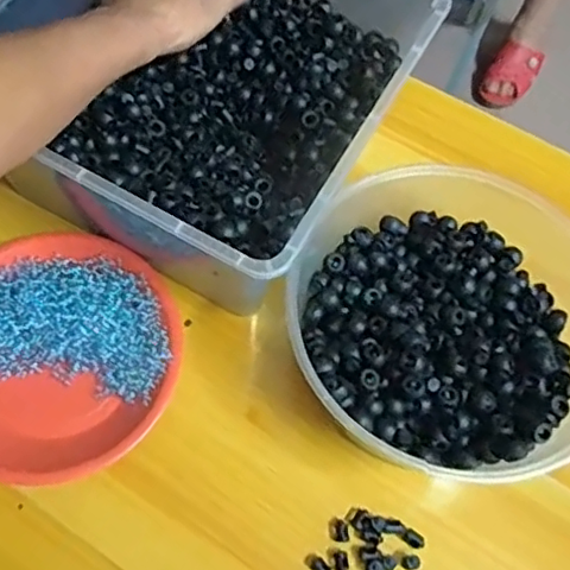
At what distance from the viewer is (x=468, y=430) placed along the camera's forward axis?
18.60 inches

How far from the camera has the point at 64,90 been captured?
401mm

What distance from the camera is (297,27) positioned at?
22.97 inches

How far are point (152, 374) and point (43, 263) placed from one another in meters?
0.133

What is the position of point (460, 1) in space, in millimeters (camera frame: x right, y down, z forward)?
(369, -599, 1409)

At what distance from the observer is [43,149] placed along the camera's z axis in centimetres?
41.9

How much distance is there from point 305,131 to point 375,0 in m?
0.128

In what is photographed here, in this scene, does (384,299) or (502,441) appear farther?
(384,299)

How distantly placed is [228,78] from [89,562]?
1.426 feet

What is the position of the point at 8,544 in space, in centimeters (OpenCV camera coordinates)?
(-23.3, 21.8, 55.2)

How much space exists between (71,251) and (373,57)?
30.9 cm

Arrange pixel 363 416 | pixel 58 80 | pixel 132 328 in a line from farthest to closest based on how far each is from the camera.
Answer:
pixel 132 328 → pixel 363 416 → pixel 58 80

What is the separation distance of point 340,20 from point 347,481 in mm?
385

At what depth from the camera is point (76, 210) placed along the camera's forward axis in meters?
0.624

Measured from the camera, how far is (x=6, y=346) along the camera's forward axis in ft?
1.646

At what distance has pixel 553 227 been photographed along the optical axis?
51.9 centimetres

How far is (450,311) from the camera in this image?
1.664 feet

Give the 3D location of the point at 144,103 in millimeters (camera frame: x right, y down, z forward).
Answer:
(-116, -150, 537)

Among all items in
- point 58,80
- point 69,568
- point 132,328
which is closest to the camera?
point 58,80

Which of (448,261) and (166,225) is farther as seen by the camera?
(448,261)

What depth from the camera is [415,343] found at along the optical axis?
474 millimetres

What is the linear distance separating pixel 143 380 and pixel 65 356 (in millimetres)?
64

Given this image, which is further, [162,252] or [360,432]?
[162,252]
